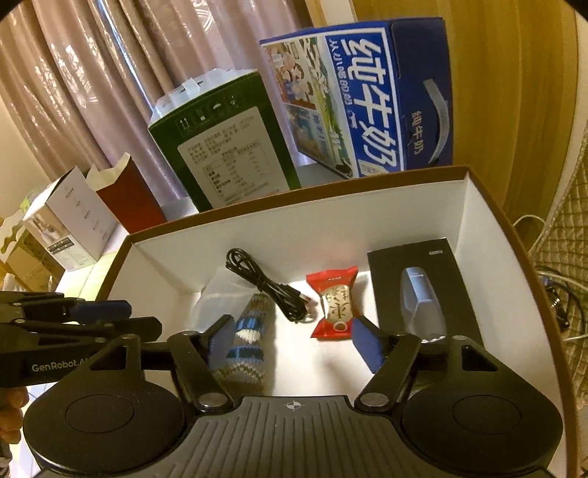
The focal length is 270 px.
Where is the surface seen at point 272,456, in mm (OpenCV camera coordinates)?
(-4, 37, 41)

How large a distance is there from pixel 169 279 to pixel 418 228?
284 mm

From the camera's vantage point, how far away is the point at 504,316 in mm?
145

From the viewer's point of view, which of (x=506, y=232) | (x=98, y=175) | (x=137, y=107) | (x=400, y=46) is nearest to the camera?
(x=506, y=232)

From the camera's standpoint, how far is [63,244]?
17.09 inches

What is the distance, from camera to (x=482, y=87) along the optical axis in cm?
31.7

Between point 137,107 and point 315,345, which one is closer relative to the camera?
point 315,345

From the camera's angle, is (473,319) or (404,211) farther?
(404,211)

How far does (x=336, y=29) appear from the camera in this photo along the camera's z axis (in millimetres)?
202

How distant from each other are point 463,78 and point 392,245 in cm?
33.9

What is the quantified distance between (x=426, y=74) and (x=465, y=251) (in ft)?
0.56

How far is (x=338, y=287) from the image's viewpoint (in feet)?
0.82

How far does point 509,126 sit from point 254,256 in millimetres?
523

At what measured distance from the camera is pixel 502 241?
144 mm

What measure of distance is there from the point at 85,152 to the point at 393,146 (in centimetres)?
162.3

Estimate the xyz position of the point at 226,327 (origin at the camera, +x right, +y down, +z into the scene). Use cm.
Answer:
(-2.9, 3.2, 11.6)

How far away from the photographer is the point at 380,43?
0.17m

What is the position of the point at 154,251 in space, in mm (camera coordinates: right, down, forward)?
(-153, -4, 277)

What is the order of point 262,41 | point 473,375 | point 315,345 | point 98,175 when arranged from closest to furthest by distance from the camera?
1. point 473,375
2. point 315,345
3. point 262,41
4. point 98,175

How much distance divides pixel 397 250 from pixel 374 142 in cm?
12.9

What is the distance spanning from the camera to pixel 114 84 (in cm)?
92.6

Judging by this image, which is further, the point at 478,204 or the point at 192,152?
the point at 192,152

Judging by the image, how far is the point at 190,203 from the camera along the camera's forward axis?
499 millimetres
